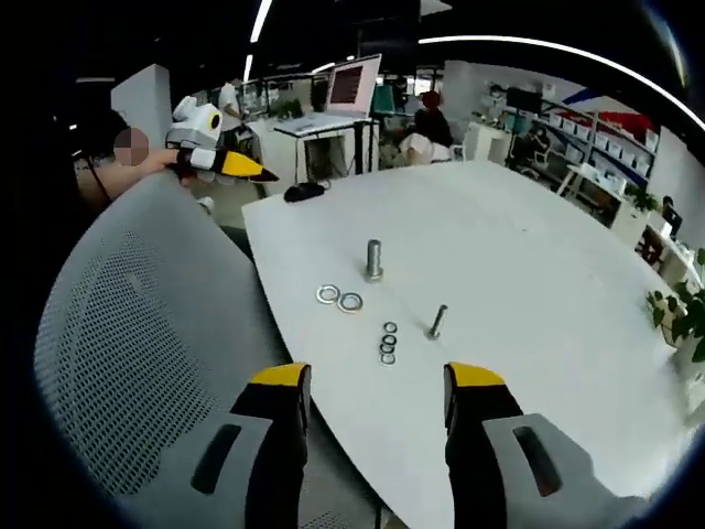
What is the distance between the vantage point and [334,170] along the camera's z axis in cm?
262.2

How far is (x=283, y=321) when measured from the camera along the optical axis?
30.6 centimetres

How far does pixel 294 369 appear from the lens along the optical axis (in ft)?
0.313

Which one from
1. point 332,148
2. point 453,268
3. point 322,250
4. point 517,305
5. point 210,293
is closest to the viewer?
point 210,293

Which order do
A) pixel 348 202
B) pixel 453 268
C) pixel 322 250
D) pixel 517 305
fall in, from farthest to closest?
1. pixel 348 202
2. pixel 322 250
3. pixel 453 268
4. pixel 517 305

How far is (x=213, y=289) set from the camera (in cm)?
23.9

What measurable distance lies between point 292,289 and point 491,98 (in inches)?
220.99

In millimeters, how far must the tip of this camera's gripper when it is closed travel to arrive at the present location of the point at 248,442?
93

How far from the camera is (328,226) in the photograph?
0.492 metres

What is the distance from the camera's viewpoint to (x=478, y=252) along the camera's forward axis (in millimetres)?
433

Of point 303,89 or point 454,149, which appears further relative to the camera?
point 303,89

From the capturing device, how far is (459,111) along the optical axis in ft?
13.969

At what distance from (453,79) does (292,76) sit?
3697 millimetres

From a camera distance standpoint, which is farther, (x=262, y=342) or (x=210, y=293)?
(x=262, y=342)

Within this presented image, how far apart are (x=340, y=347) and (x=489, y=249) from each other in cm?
36.0

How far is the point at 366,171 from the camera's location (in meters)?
2.170

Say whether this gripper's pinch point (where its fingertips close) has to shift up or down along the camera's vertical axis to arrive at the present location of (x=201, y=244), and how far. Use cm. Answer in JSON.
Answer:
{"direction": "up", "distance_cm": 8.2}

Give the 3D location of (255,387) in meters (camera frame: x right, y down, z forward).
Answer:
(-0.046, 0.051, 0.080)

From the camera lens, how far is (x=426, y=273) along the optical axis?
1.259ft

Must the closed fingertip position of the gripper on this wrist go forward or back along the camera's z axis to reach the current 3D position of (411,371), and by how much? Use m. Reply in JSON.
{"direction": "forward", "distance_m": 0.127}

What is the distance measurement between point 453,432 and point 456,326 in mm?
252

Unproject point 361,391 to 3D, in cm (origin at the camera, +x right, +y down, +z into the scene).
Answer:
(-0.5, 14.4, 23.6)

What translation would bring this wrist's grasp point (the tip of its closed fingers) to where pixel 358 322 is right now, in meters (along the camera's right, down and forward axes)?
(-0.022, 0.024, 0.183)

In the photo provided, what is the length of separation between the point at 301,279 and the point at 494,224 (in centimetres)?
47.5

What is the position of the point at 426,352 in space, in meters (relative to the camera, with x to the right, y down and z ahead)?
(0.077, 0.112, 0.275)

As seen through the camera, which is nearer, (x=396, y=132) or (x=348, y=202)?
(x=348, y=202)

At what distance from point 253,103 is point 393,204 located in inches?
169.88
